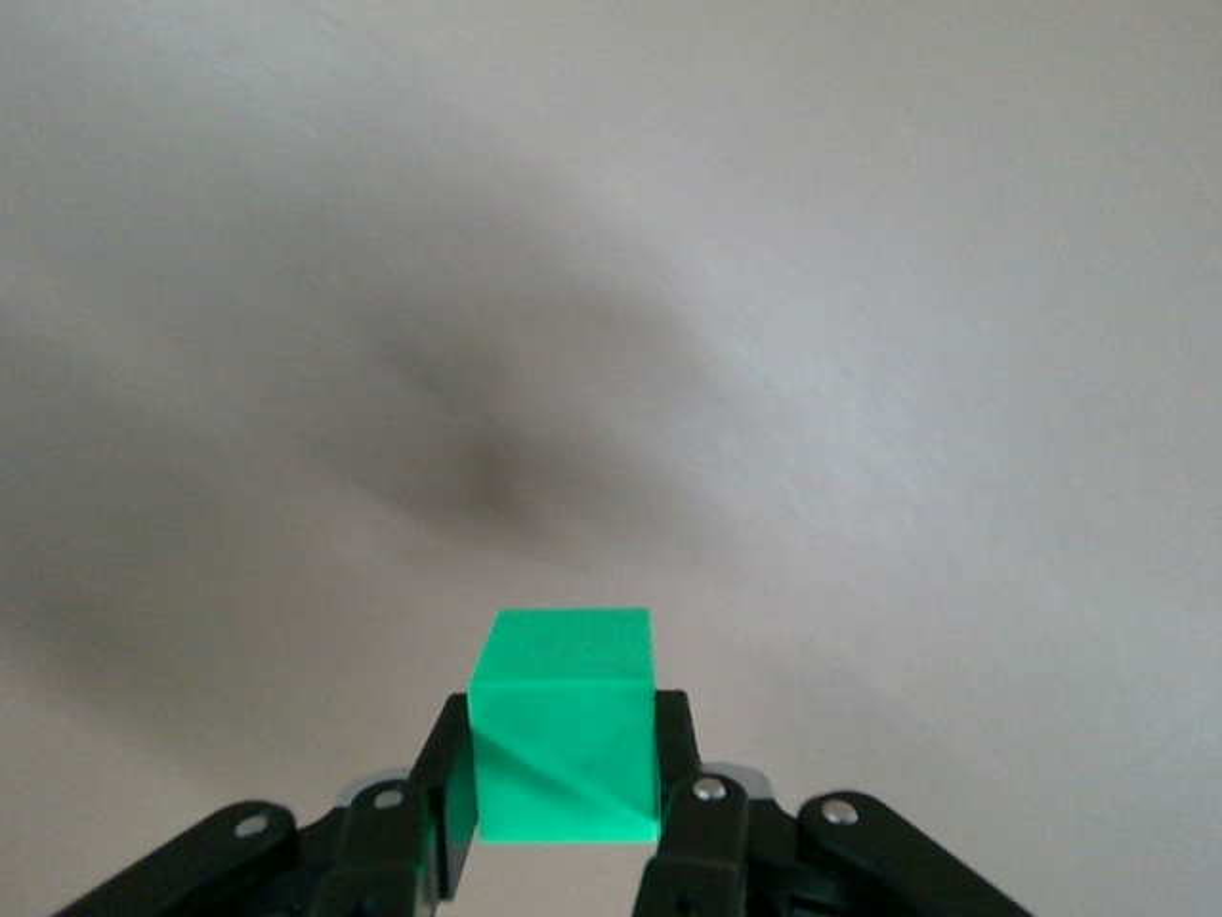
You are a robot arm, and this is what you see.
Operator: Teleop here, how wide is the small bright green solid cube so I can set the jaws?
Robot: approx. 3.3 cm
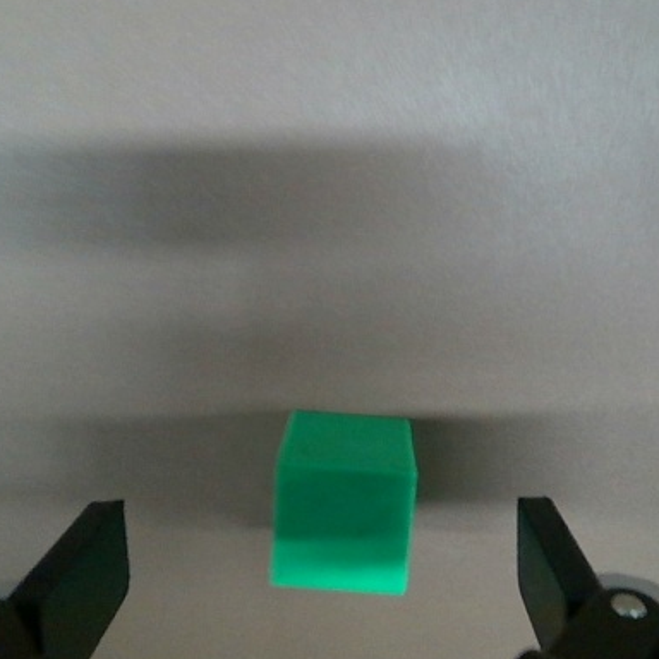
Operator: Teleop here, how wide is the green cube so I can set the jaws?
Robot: approx. 3.5 cm
